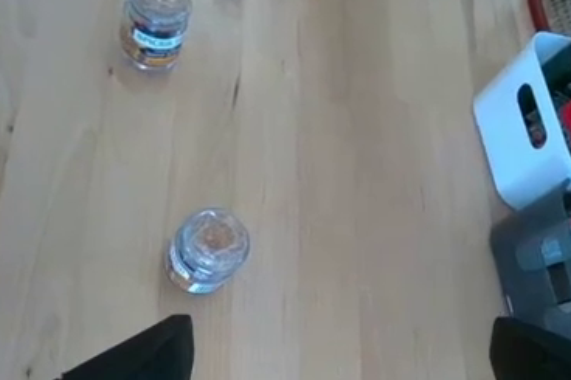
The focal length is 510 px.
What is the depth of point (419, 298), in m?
0.390
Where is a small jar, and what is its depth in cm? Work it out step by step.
Position in the image: (159, 2)
Edge pixels: (123, 17), (185, 28)
Span in the image = sqrt((185 - 123)**2 + (28 - 17)**2) = 63 px
True span ~ 3.8 cm
Depth = focal length * true span / span in the image = 510 * 3.8 / 63 = 30.8 cm
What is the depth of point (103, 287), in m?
0.296
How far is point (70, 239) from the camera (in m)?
0.296
